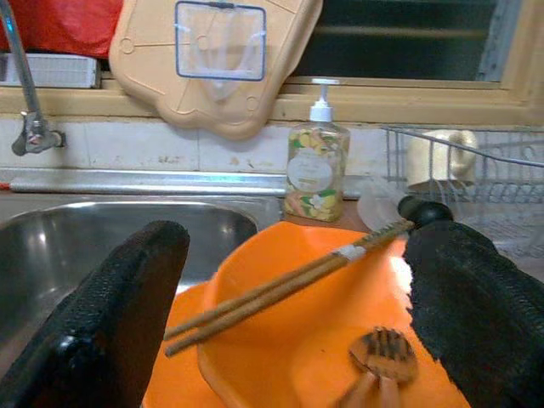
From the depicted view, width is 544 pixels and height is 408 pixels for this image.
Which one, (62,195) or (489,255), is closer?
(489,255)

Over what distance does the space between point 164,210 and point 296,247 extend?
0.29m

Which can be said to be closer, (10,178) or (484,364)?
(484,364)

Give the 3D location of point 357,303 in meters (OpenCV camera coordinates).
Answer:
(0.060, 0.072, 0.239)

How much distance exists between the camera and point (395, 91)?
1.851ft

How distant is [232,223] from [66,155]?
1.015 feet

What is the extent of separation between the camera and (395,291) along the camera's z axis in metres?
0.24

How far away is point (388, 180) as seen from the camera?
54.2 cm

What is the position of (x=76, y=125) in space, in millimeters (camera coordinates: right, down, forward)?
(-310, -120, 540)

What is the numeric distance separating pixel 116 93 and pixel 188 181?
180 mm

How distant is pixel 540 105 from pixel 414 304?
0.62 metres

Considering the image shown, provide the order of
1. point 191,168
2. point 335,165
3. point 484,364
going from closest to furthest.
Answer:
point 484,364 → point 335,165 → point 191,168

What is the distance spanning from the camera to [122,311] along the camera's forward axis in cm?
6.4

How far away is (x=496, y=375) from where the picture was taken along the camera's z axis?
65mm

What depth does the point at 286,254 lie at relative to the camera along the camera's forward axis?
244 millimetres

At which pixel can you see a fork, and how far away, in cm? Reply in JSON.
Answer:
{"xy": [382, 352], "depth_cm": 20.8}

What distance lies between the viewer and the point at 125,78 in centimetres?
51.5

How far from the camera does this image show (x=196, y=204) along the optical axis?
0.49 metres
